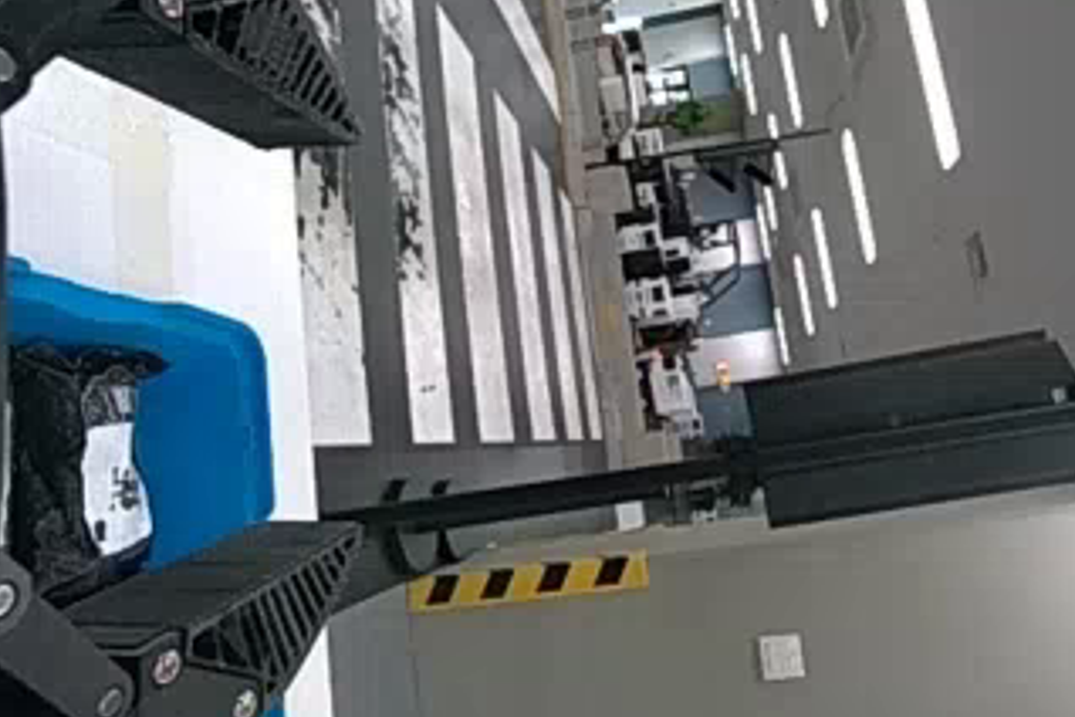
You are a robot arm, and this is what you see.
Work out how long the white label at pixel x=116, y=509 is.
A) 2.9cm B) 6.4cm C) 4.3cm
B)

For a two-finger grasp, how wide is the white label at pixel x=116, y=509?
2.7cm

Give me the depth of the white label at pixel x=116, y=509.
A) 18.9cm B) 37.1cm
B)

